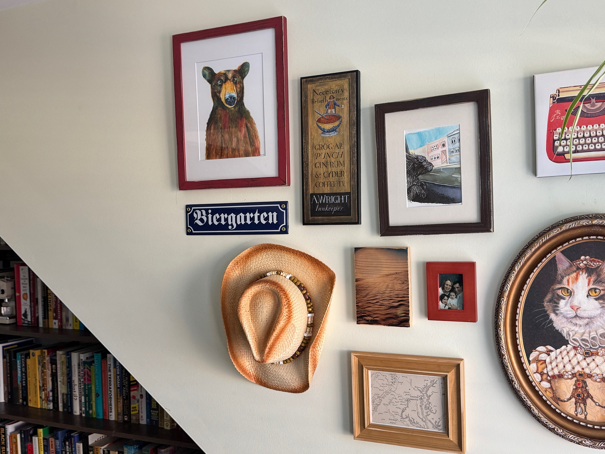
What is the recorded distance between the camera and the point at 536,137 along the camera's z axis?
4.26 ft

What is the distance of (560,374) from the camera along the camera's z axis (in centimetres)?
128

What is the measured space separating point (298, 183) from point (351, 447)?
80cm

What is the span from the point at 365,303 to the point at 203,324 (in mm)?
553

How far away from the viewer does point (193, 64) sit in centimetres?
166

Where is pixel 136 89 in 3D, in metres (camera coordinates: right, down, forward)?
(-0.55, -0.46, 1.76)

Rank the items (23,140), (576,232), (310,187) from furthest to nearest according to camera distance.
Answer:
1. (23,140)
2. (310,187)
3. (576,232)

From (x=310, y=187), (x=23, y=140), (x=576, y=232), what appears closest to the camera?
(x=576, y=232)

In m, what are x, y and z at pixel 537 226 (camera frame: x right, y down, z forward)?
(0.59, 0.00, 1.32)

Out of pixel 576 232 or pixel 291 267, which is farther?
pixel 291 267

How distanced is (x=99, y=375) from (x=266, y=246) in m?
0.99

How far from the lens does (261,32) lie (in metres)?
1.57

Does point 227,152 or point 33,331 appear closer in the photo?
point 227,152

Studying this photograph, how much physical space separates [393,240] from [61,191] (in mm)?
1200

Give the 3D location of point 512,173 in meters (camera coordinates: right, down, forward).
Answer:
(0.54, -0.13, 1.34)

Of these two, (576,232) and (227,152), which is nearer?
(576,232)

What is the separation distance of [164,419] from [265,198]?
98 cm

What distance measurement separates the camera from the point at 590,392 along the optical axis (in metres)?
1.25

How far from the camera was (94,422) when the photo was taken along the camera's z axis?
2014mm

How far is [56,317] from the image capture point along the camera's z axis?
2179 millimetres

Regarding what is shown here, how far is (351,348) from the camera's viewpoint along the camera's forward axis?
153cm

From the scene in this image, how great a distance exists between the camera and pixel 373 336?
1497 mm

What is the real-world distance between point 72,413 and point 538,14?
215 cm
